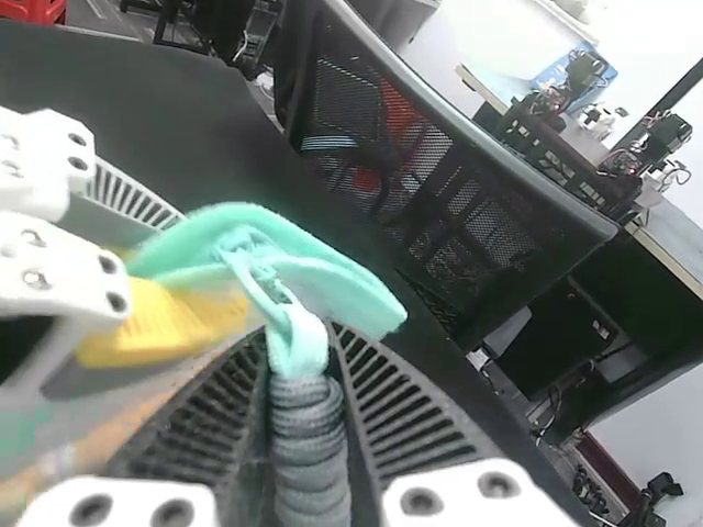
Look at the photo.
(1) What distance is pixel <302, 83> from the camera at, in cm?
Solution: approximately 73.6 cm
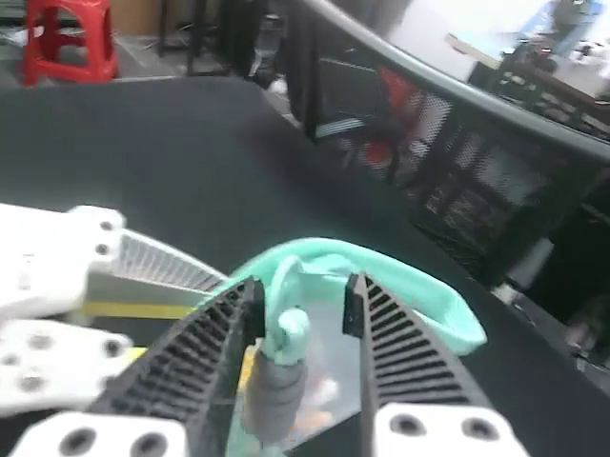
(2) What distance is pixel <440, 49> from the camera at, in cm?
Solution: approximately 209.1 cm
